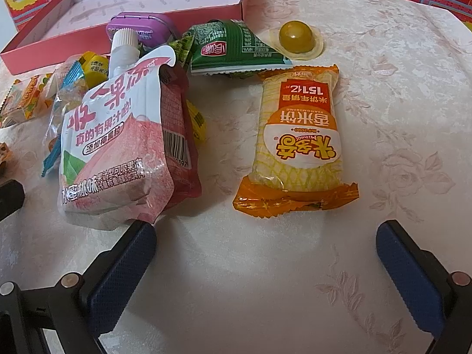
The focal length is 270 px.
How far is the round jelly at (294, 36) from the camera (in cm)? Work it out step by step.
Actual size ≈ 2.5 cm
Edges: (278, 36), (313, 36)
Size in pixels = 313 - 278 = 35 px
Depth = focal length × actual size / size in pixels = 270 × 2.5 / 35 = 19.3 cm
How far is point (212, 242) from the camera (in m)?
0.109
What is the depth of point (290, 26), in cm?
18.0
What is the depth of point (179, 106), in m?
0.102
